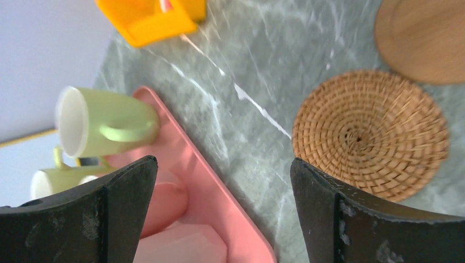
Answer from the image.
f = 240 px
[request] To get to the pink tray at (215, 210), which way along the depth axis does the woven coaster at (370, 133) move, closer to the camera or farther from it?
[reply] Farther.
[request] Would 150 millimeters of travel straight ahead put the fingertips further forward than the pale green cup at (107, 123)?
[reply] Yes.
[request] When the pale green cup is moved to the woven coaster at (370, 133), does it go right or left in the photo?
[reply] Right.
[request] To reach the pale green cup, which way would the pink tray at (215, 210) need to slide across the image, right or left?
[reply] Left.
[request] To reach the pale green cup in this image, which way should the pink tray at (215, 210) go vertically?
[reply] Up.
